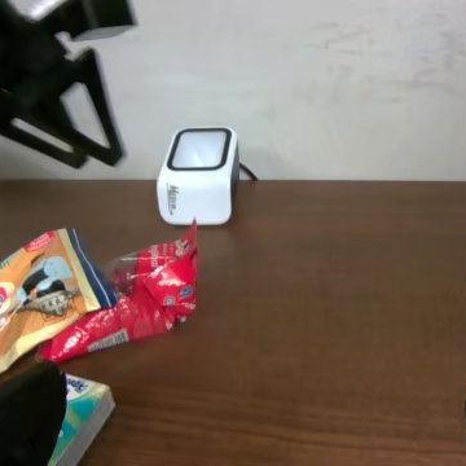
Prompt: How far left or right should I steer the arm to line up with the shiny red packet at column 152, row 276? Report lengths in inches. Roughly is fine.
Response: left: 4 inches

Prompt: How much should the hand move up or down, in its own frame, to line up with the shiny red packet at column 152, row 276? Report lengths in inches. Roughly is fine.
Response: down: 4 inches

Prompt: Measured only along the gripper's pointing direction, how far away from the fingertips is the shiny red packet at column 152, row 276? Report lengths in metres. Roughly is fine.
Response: 0.23 metres

